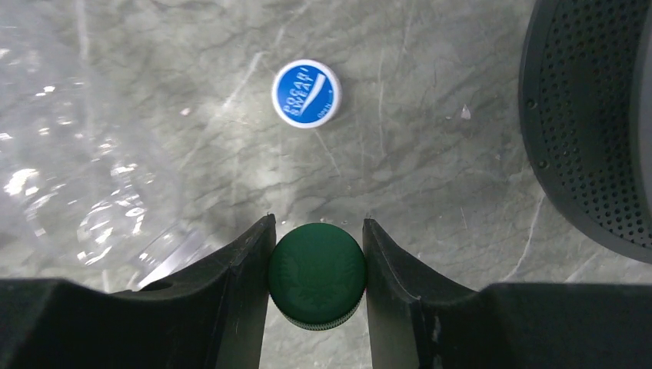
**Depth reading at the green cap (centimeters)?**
around 12.7 cm

